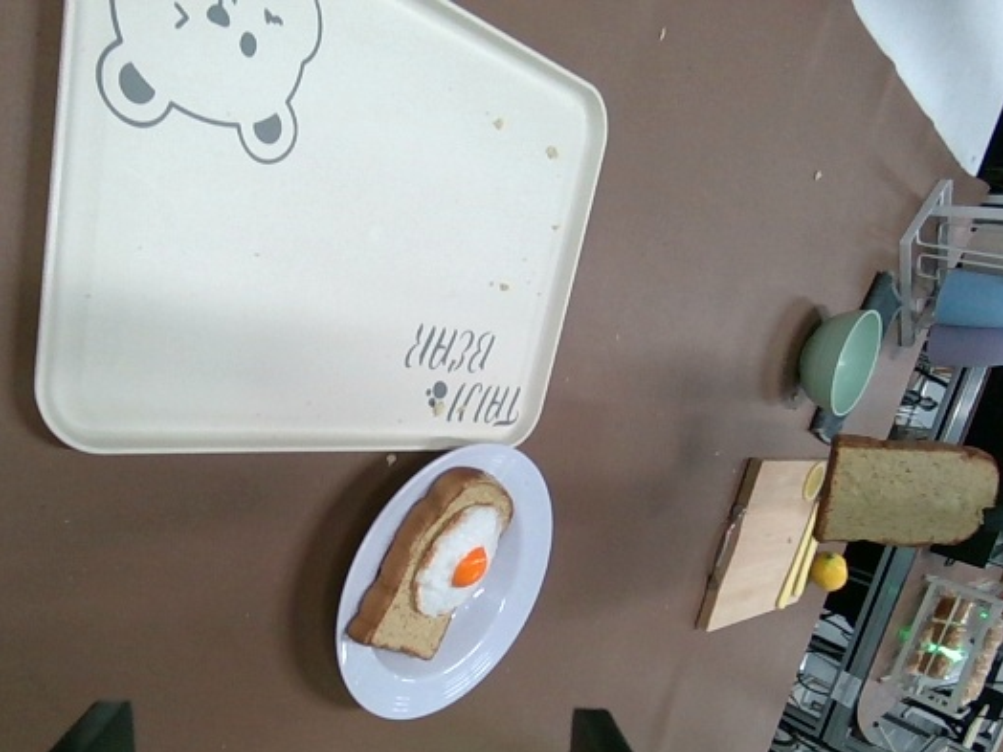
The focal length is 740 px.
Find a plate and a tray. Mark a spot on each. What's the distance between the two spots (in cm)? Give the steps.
Plate: pixel (401, 687), depth: about 55.4 cm
Tray: pixel (320, 205), depth: about 41.2 cm
Difference across the image: about 31.3 cm
Depth difference = 55.4 - 41.2 = 14.2 cm
Total distance = sqrt(difference across the image^2 + depth difference^2) = sqrt(31.3^2 + 14.2^2) = 34.4 cm
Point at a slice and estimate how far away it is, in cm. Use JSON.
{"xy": [391, 622], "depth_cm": 49.5}
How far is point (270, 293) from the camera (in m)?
0.409
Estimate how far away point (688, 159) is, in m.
0.638
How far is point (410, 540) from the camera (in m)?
0.487
